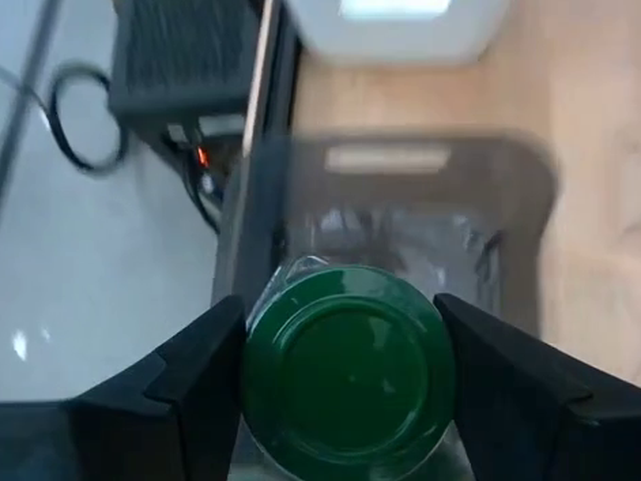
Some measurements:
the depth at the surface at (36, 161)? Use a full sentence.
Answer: The surface at (36, 161) lies at roughly 52.4 in from the camera.
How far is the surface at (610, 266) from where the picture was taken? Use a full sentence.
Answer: The picture puts the surface at (610, 266) at a depth of 9.5 in.
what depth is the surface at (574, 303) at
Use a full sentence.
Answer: The camera depth at the surface at (574, 303) is 9.4 in.
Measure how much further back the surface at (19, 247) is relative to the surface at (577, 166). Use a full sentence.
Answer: The distance from the camera to the surface at (19, 247) exceeds that to the surface at (577, 166) by 39.6 in.
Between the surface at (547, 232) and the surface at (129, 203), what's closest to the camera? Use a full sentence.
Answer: Depth-wise, of the surface at (547, 232) and the surface at (129, 203), the nearer is the surface at (547, 232).
